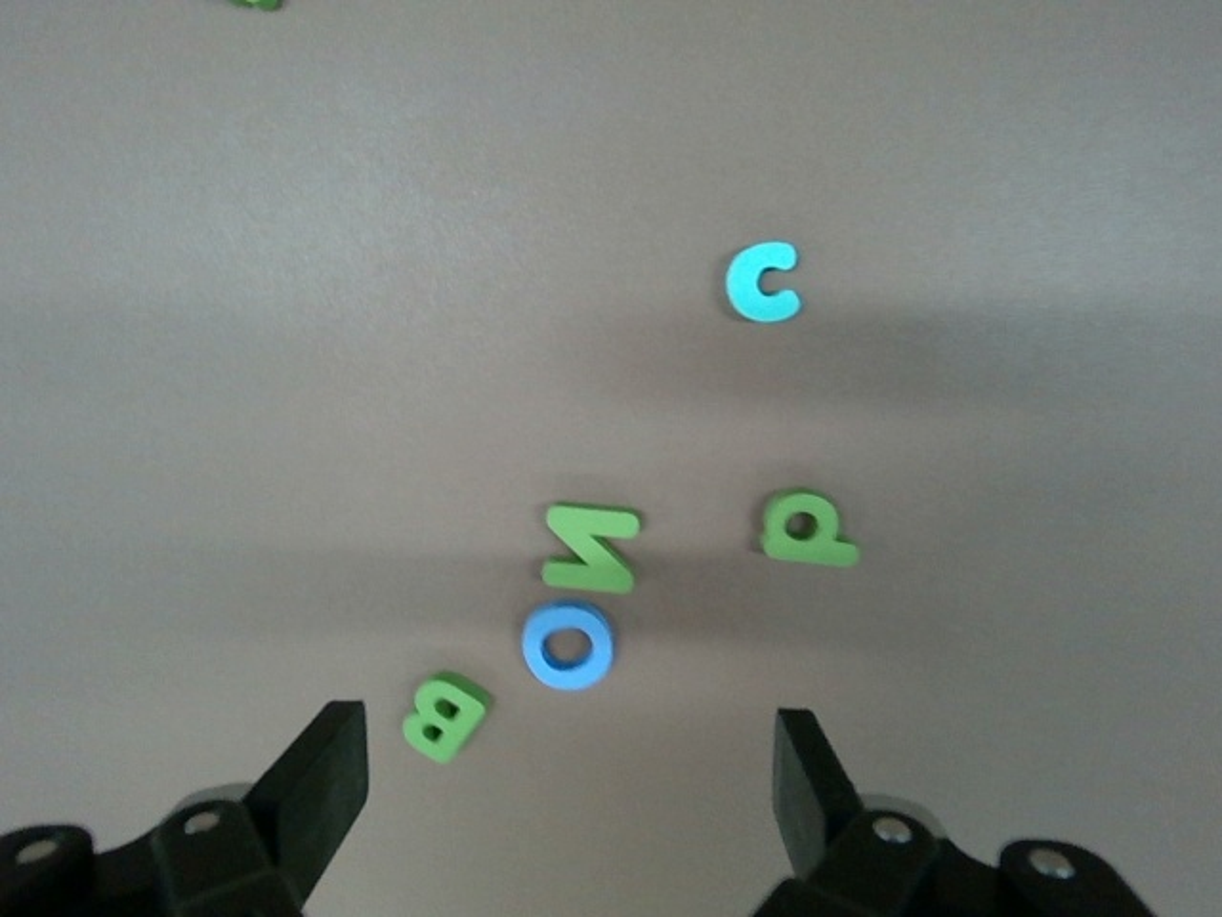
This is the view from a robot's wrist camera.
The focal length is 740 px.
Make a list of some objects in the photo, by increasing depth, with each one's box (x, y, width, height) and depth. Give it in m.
1. light blue letter C: [726, 241, 76, 82], 0.234 m
2. blue letter O: [521, 600, 94, 92], 0.264 m
3. green letter B: [403, 672, 88, 92], 0.280 m

